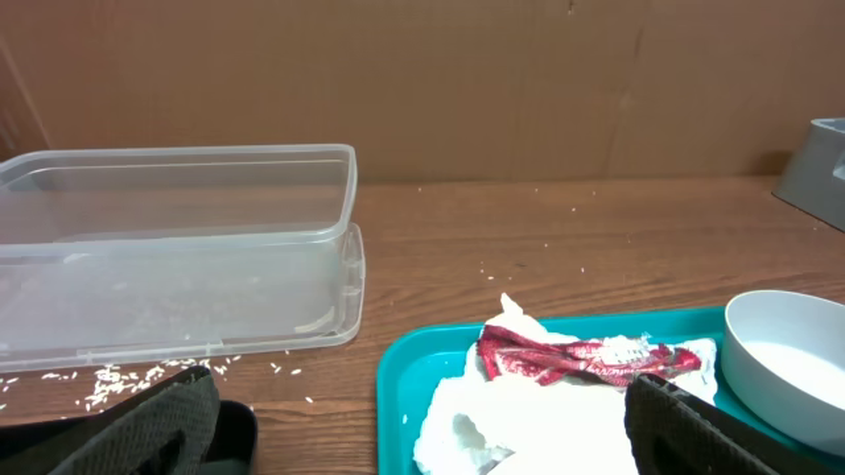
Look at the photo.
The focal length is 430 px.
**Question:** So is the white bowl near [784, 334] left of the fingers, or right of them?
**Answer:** right

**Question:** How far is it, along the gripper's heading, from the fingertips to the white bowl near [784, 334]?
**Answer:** 192 millimetres

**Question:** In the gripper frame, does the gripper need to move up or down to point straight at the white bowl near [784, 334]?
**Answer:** down

